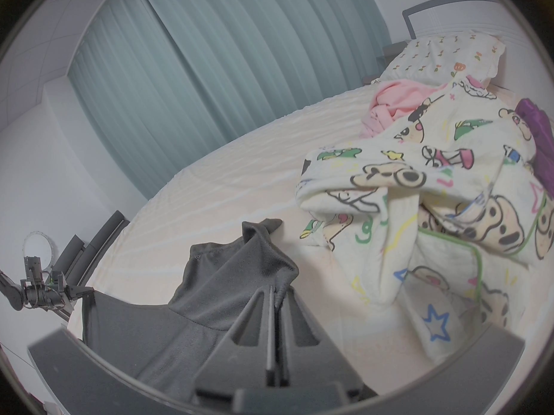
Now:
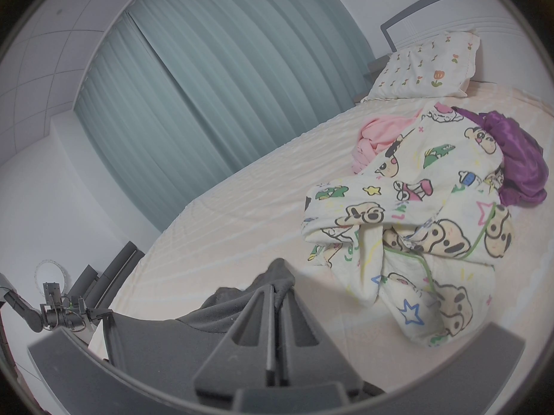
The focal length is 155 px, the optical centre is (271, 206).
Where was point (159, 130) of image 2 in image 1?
[153, 94]
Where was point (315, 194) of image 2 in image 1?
[317, 156]
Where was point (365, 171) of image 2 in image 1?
[381, 134]
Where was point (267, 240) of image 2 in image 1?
[251, 211]
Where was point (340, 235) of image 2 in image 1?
[359, 201]
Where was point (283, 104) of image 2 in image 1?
[288, 75]
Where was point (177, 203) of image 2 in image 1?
[167, 172]
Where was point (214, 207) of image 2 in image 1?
[201, 176]
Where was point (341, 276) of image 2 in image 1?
[346, 265]
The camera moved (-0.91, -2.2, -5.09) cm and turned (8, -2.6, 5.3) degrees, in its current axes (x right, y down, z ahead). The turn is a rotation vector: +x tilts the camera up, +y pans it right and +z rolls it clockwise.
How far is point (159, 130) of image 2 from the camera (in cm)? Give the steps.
In image 1: (153, 94)
Lens distortion: too large to triangulate
Depth ≈ 127.8 cm
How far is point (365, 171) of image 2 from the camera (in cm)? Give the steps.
In image 1: (381, 134)
Lens distortion: too large to triangulate
Depth ≈ 20.8 cm
